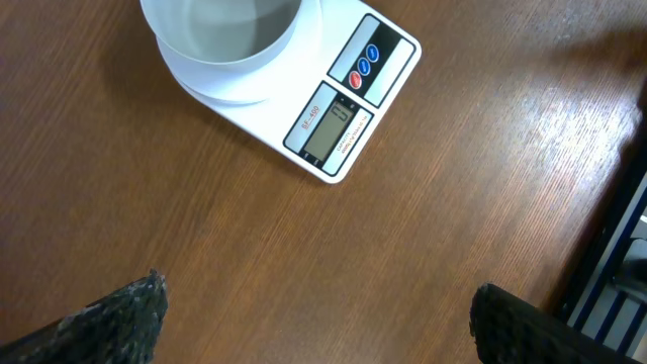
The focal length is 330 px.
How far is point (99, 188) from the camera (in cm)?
31.3
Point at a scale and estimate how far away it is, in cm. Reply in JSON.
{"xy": [308, 102], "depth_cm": 28.9}
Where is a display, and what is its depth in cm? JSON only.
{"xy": [336, 119], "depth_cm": 29.2}
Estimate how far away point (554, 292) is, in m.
0.297
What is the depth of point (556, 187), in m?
0.302
